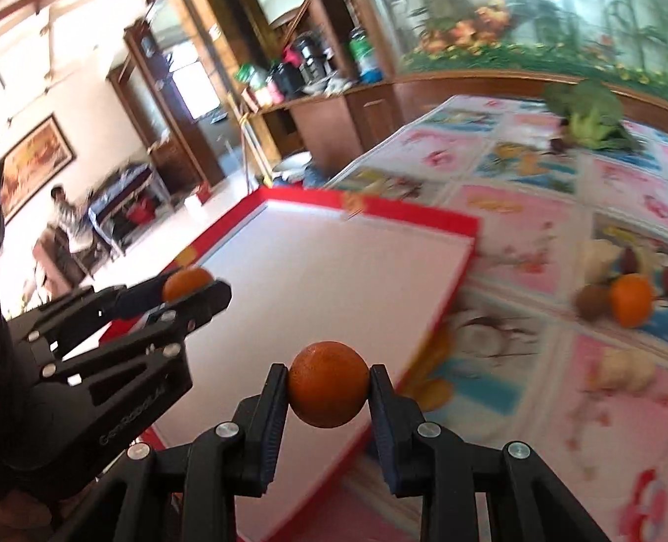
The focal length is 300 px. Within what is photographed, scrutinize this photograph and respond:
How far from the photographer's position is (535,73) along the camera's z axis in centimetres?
76.1

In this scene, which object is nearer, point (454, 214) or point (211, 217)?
point (454, 214)

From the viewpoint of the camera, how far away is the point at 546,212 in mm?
217

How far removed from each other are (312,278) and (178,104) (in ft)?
11.405

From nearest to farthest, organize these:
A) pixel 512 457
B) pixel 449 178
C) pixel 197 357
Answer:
pixel 512 457 → pixel 197 357 → pixel 449 178

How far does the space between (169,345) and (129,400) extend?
0.086ft

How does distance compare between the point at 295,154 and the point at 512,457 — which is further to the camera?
the point at 295,154

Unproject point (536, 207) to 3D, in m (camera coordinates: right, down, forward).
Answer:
(0.181, -0.061, 0.225)

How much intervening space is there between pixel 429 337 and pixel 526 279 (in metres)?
0.095

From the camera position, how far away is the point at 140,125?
3.327m

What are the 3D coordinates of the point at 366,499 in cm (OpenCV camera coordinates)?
(1.6, 10.5, 11.1)

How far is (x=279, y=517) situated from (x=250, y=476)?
0.082 m

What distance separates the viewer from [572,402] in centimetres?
10.8

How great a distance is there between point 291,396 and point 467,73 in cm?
128.6

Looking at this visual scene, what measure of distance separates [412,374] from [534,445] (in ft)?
0.245

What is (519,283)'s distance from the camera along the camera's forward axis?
0.177m

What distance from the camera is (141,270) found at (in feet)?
7.382

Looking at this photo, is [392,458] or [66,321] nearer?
[392,458]

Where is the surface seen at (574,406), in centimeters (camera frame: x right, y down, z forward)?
(12.3, 6.5, 10.6)

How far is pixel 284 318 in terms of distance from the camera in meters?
0.209

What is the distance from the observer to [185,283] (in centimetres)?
12.9

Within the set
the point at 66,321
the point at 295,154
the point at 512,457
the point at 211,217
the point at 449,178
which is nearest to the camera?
the point at 512,457

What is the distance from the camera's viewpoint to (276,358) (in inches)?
7.27
